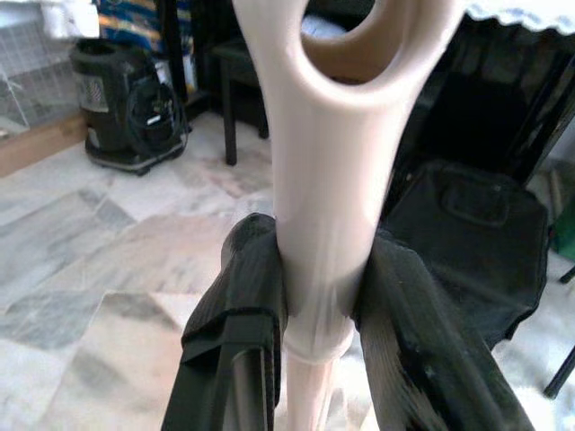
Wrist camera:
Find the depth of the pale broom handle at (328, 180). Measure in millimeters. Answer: approx. 62 mm
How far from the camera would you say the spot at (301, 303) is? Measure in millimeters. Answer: approx. 85 mm
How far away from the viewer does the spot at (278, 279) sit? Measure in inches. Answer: approx. 2.9 in
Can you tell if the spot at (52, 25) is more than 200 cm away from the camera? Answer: no
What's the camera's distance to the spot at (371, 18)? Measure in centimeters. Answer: approx. 6.3 cm
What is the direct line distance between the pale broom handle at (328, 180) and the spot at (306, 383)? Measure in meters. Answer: approx. 0.091 m
